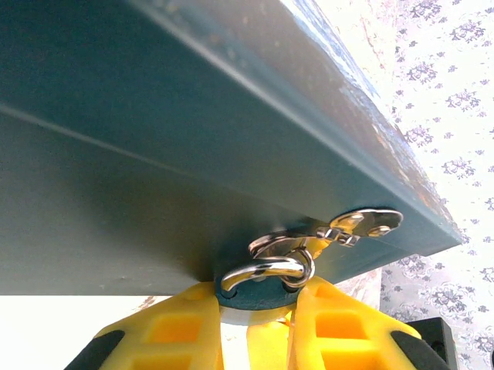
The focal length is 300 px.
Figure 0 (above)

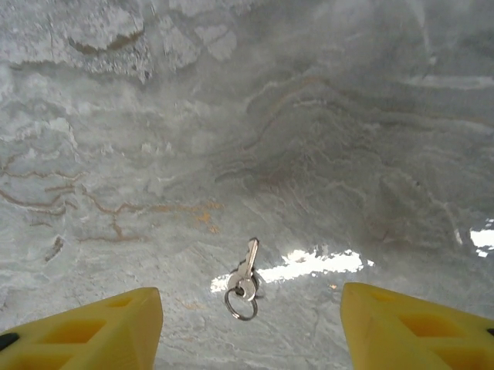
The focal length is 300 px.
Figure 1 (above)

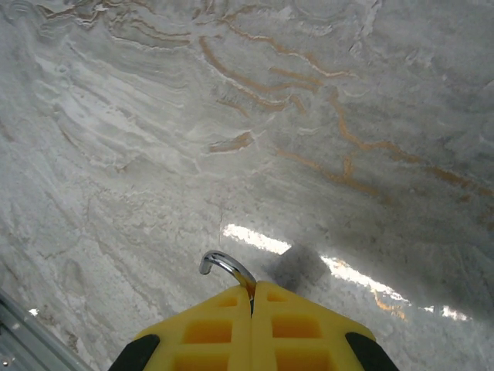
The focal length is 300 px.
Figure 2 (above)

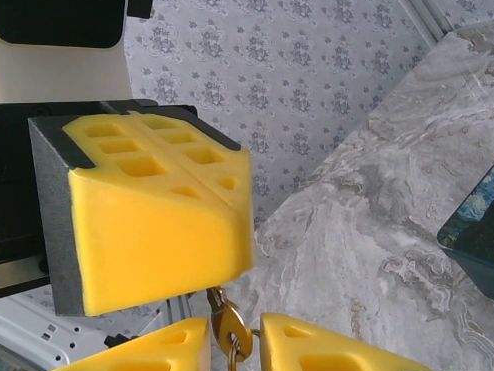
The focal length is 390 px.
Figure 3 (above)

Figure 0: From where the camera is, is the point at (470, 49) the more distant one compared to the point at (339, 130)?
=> yes
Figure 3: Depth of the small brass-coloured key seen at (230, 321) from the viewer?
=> 0.089 m
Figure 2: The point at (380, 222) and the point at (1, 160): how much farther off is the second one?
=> 0.163 m
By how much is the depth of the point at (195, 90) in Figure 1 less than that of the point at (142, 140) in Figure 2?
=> 0.047 m
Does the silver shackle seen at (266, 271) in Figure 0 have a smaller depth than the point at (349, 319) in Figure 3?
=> yes
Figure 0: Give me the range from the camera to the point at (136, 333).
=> 0.062 m
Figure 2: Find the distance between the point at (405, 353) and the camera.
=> 0.109 m
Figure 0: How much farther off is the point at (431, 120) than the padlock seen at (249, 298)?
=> 0.469 m
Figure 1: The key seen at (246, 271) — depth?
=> 0.132 m
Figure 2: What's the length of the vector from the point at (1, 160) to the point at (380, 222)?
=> 0.318 m
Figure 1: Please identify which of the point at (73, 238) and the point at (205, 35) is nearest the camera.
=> the point at (205, 35)
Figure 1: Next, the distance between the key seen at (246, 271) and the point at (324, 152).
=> 0.062 m
